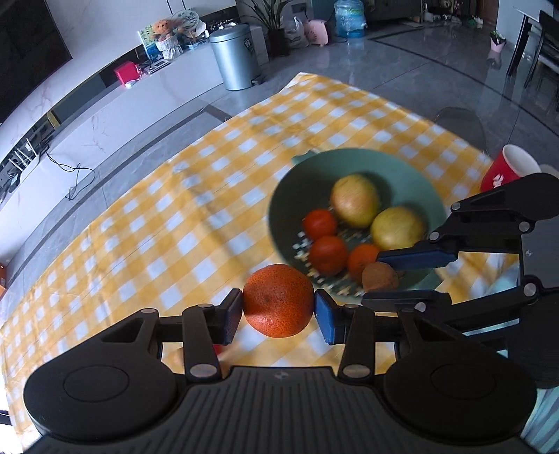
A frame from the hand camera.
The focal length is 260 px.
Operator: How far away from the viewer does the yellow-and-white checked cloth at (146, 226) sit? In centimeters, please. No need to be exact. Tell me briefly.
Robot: The yellow-and-white checked cloth at (146, 226) has a depth from the camera of 40 centimeters.
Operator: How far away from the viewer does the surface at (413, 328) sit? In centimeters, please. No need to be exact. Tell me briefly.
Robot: The surface at (413, 328) has a depth from the camera of 8 centimeters.
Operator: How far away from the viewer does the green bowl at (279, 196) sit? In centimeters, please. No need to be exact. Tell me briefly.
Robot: The green bowl at (279, 196) has a depth from the camera of 30 centimeters.
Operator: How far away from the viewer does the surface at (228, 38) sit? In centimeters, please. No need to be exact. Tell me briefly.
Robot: The surface at (228, 38) has a depth from the camera of 114 centimeters.
